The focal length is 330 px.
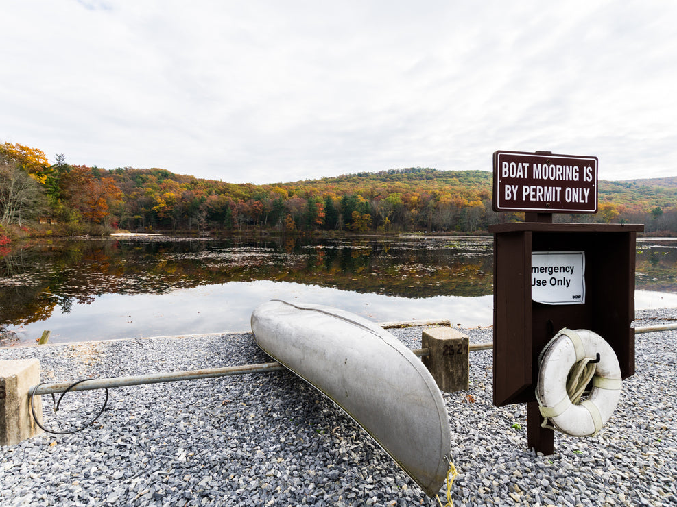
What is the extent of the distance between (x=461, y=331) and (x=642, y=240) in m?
62.2

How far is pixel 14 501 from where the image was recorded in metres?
2.28

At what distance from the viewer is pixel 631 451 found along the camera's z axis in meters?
2.90

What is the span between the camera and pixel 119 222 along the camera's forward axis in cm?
6782

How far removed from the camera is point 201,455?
2843 mm

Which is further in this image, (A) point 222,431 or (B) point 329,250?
(B) point 329,250

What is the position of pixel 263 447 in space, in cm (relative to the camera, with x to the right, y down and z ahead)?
(-67, 175, 296)

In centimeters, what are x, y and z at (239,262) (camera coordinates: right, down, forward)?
(-662, 58, 2188)

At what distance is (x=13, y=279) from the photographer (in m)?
14.1

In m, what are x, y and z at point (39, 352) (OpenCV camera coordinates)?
(-5.27, 1.75, 5.74)

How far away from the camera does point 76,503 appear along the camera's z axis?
7.57 ft

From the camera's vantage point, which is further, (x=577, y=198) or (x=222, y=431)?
(x=222, y=431)

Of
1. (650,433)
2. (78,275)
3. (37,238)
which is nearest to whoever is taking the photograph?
(650,433)

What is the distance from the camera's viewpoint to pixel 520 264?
230 cm

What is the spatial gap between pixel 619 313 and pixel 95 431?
15.5 feet

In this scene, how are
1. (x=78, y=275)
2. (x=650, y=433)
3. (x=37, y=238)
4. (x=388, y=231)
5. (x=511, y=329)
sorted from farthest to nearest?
(x=388, y=231) > (x=37, y=238) > (x=78, y=275) > (x=650, y=433) > (x=511, y=329)

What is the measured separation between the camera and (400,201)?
258 ft

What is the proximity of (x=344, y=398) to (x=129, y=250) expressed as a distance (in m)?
31.5

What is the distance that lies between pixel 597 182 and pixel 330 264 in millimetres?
18030

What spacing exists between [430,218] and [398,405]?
73.1m

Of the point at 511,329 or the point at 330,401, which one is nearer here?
the point at 511,329

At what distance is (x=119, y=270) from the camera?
17.2m

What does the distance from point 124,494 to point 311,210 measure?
226 feet
